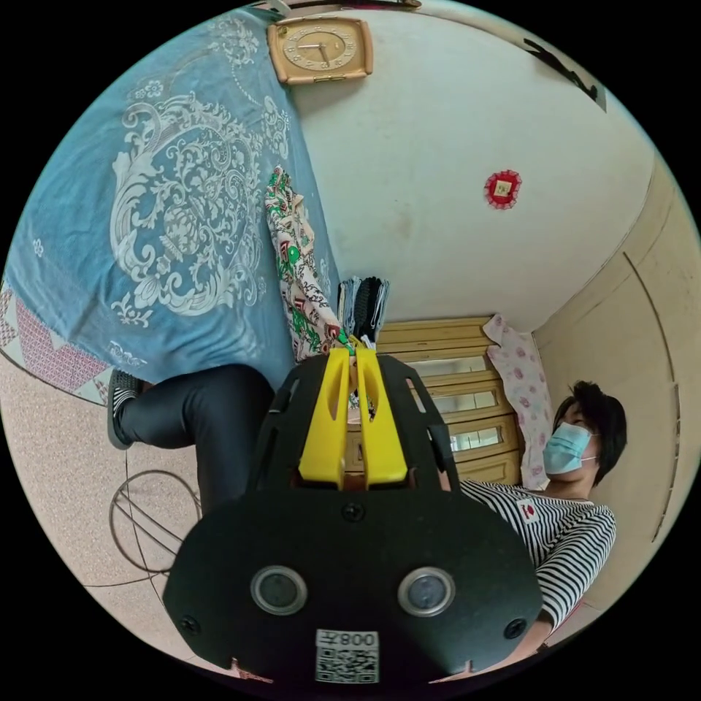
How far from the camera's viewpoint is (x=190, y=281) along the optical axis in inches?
7.05

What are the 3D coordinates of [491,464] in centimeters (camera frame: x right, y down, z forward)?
(123.1, 96.3, 142.1)

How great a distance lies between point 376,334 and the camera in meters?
1.304

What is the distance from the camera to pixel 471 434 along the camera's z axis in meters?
1.551

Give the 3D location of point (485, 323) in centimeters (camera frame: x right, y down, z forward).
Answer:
(138.2, -34.2, 184.9)

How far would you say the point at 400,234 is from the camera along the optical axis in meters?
1.059

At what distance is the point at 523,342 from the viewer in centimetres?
172.9

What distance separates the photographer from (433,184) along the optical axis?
736mm

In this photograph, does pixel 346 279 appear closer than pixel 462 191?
No

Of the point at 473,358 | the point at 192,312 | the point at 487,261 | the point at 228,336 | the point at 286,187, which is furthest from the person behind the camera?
the point at 473,358

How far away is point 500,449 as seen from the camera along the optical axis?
1456 mm

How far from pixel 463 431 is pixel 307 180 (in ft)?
6.588

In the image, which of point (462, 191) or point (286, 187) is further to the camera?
point (462, 191)

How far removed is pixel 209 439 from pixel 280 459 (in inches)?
10.05

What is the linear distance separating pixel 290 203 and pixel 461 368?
6.054 feet

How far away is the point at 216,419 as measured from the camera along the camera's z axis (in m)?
0.238

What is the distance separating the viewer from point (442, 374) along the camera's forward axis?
5.786 ft

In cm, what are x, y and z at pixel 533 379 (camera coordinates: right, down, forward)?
(178.9, 22.4, 154.5)

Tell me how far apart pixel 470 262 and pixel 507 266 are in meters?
0.341

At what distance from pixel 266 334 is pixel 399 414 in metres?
0.337

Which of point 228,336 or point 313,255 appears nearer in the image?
point 228,336

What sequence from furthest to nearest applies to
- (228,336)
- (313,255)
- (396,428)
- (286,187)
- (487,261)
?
1. (487,261)
2. (313,255)
3. (286,187)
4. (228,336)
5. (396,428)

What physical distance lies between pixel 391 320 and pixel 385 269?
722mm
